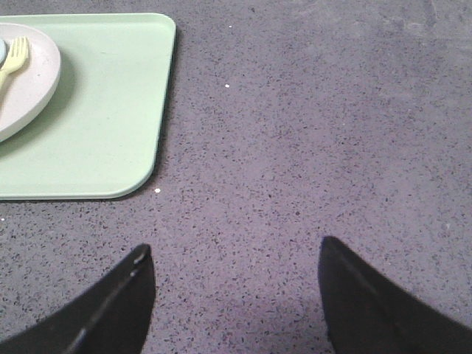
Viewed through the wrist-mounted camera, the plate located at 28,88 is displaced vertically from the gripper's boresight by 15 mm up.
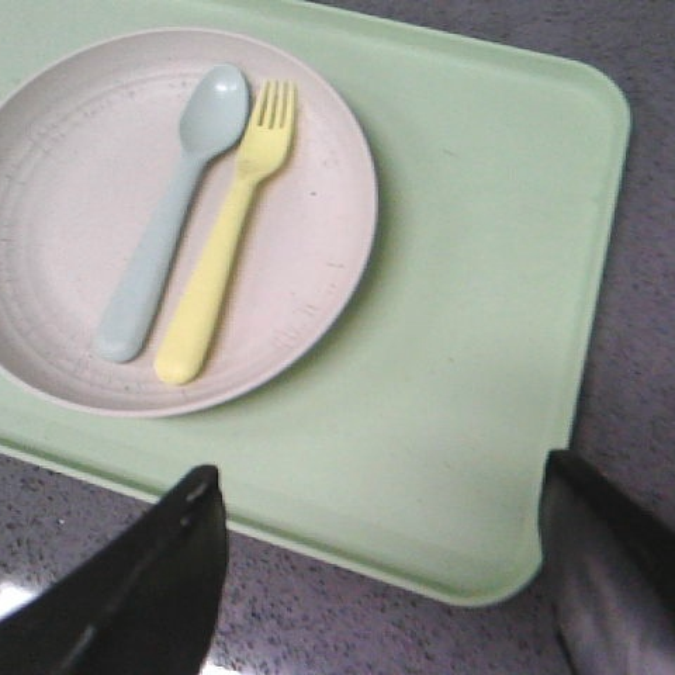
Viewed through the wrist-mounted camera, the plate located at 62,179 is displaced vertically from the gripper's boresight by 15 mm up.
